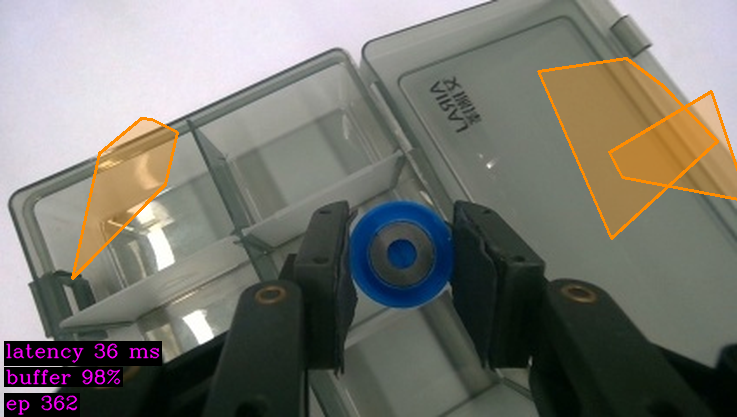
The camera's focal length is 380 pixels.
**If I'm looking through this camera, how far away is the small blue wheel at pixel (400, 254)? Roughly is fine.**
roughly 0.09 m

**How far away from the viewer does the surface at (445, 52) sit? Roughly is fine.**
roughly 0.17 m

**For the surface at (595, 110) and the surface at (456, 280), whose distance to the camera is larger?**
the surface at (595, 110)

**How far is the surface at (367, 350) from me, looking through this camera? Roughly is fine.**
roughly 0.16 m

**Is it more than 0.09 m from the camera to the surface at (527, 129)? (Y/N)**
Y

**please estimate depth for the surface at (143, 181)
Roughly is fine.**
roughly 0.16 m

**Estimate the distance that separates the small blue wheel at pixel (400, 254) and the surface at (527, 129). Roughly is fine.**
roughly 0.12 m

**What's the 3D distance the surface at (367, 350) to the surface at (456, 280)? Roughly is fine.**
roughly 0.08 m

